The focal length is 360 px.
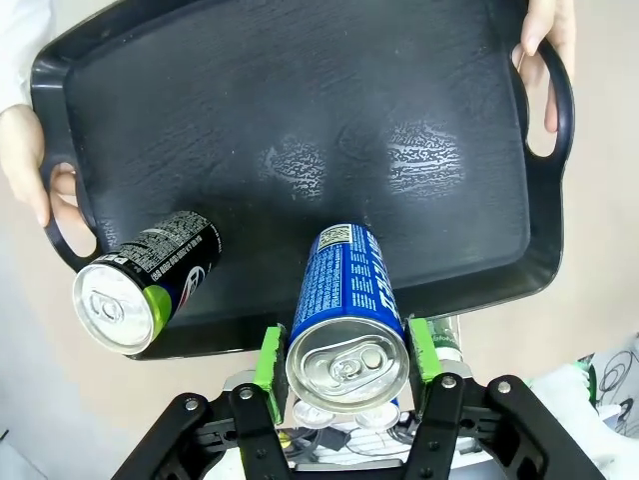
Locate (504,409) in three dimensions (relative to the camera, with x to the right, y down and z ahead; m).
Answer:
(0.053, 0.047, 0.087)

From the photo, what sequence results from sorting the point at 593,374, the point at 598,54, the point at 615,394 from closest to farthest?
the point at 598,54 → the point at 593,374 → the point at 615,394

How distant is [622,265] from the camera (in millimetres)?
438

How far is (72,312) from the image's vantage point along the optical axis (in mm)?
526

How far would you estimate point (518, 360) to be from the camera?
501 millimetres

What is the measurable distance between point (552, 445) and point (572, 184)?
0.461 m

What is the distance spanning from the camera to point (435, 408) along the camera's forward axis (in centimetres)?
9.3

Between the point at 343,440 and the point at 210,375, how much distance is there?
40.0 cm

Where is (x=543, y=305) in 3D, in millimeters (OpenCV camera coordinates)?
(337, 92, 467)

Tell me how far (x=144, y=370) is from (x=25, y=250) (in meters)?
0.307

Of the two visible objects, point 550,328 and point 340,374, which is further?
point 550,328

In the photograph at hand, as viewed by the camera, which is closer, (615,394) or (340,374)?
(340,374)

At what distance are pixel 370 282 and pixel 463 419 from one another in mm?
78

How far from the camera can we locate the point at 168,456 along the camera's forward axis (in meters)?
0.085

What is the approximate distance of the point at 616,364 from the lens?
1.498m

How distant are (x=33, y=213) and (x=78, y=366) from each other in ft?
1.012

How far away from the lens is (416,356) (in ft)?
0.397

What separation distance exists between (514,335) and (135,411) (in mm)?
696

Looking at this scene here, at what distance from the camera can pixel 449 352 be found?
33.6 centimetres

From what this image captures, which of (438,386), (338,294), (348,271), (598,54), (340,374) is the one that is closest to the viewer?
(438,386)

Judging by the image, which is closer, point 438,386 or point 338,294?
point 438,386

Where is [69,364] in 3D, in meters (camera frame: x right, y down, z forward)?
(-0.498, 0.240, 0.574)

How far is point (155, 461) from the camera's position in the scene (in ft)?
0.266
